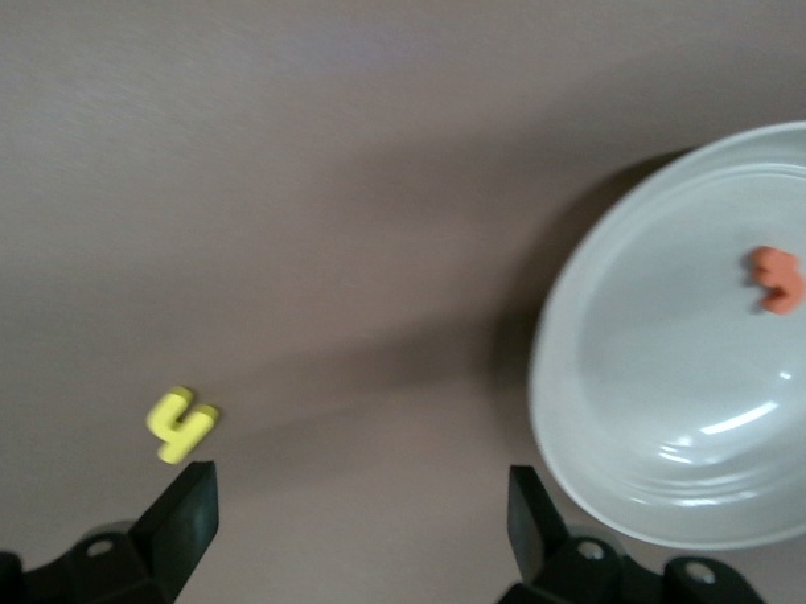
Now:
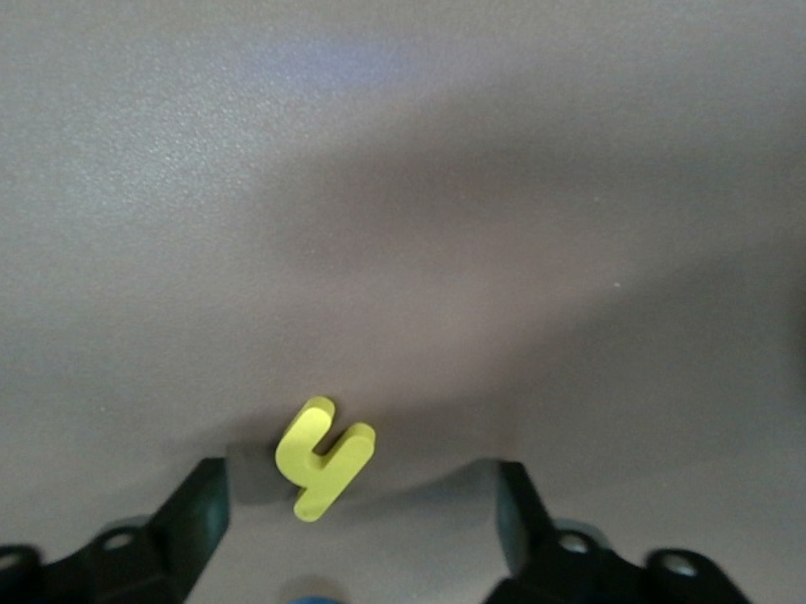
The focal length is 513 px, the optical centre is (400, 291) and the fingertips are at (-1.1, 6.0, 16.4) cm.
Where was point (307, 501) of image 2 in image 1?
[169, 450]
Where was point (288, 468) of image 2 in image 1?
[156, 430]
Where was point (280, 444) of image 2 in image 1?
[149, 415]
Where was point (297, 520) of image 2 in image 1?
[165, 462]
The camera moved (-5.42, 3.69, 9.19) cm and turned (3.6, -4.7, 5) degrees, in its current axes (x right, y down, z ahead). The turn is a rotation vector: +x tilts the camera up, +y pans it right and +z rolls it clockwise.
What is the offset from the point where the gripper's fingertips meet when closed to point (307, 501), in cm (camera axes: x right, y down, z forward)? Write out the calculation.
In image 1: (169, 450)
Lens distortion: small
Corrected for the turn = (169, 450) rotated by (-3.6, 4.7, -5) degrees = (229, 498)
Parallax in x = 229 - 307 = -78 px
Pixels from centre = 229 - 400 = -171 px
Depth = (focal length · move right - pixels from centre · move ahead) / parallax = (513 · (-5.42) - (-171) · 9.19) / (-78) = (-2780.46 - (-1571.49)) / (-78) = -1208.97 / (-78) = 15.5 cm
Right of the camera = (x - centre x) · depth / focal length = (307 - 400) · 15.5 / 513 = -2.8 cm
Down from the camera = (y - centre y) · depth / focal length = (501 - 291) · 15.5 / 513 = 6.3 cm
From the fingertips = (right, down, depth) - fingertips = (-2.8, 6.3, 15.5) - (-1.1, 6.0, 16.4) = (-1.7, 0.3, -0.9) cm
If I closed now, would that point be between the fingertips? yes
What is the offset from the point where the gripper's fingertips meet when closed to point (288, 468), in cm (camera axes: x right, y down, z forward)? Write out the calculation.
In image 1: (156, 430)
Lens distortion: small
Corrected for the turn = (156, 430) rotated by (-3.6, 4.7, -5) degrees = (215, 479)
Parallax in x = 215 - 288 = -73 px
Pixels from centre = 215 - 400 = -185 px
Depth = (focal length · move right - pixels from centre · move ahead) / parallax = (513 · (-5.42) - (-185) · 9.19) / (-73) = (-2780.46 - (-1700.15)) / (-73) = -1080.31 / (-73) = 14.8 cm
Right of the camera = (x - centre x) · depth / focal length = (288 - 400) · 14.8 / 513 = -3.2 cm
Down from the camera = (y - centre y) · depth / focal length = (468 - 291) · 14.8 / 513 = 5.1 cm
From the fingertips = (right, down, depth) - fingertips = (-3.2, 5.1, 14.8) - (-1.1, 6.0, 16.4) = (-2.1, -0.9, -1.6) cm
If I closed now, would that point be between the fingertips? maybe
